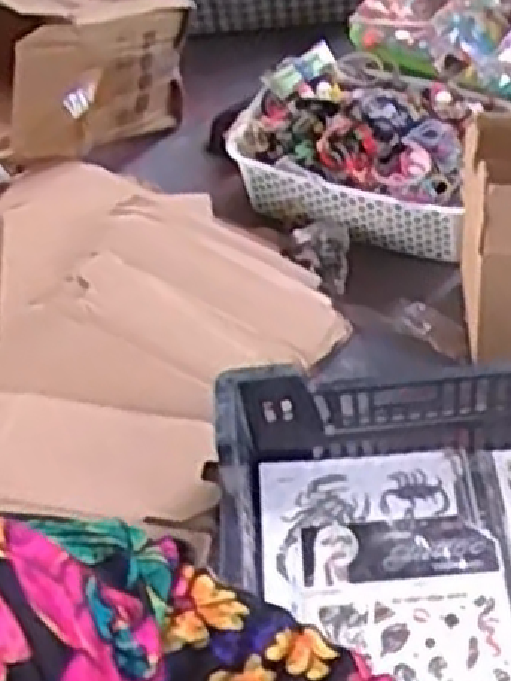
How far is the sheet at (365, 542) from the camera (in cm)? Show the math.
Edge pixels: (261, 560), (498, 542)
Physical size ≈ 19.5 cm
Size in the image = √((498 - 261)² + (560 - 542)²) = 238 px
Focal length ≈ 1040 px
Distance from the camera = focal length · physical size / size in the image = 1040 · 19.5 / 238 = 85.2 cm
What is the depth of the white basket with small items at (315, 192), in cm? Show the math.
Edge pixels: (238, 115), (456, 262)
Physical size ≈ 28.5 cm
Size in the image = √((456 - 238)² + (262 - 115)²) = 263 px
Distance from the camera = focal length · physical size / size in the image = 1040 · 28.5 / 263 = 112.7 cm
